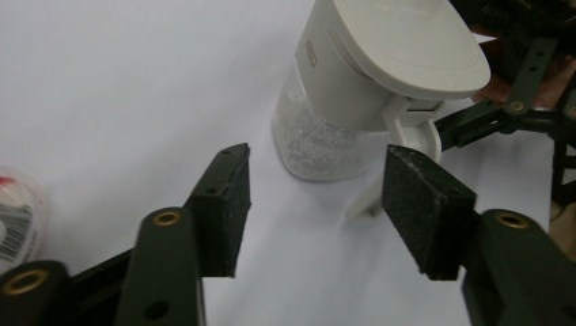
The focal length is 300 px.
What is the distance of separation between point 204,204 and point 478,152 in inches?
11.25

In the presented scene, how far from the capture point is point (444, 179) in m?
0.079

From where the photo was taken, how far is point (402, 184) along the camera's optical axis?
0.091m

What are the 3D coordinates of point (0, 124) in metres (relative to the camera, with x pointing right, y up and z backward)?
(-0.173, 0.023, -0.176)

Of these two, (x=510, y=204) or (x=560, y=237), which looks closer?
(x=510, y=204)

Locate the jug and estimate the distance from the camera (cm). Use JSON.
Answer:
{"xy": [353, 80], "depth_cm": 13.1}

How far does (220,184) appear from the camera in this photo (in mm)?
80

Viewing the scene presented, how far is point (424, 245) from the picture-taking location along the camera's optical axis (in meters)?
0.078

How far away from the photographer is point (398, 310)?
18.7cm

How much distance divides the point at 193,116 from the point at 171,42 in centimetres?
7.6

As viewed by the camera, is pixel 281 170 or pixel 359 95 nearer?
pixel 359 95

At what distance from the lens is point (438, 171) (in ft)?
0.274

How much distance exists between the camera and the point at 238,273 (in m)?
0.172

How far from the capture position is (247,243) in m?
0.182

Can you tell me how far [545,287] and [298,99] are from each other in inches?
5.47

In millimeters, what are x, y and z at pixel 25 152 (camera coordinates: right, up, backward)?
(-155, 6, -172)

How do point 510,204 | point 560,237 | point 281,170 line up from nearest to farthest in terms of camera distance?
point 281,170 < point 510,204 < point 560,237

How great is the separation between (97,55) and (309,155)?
175 mm
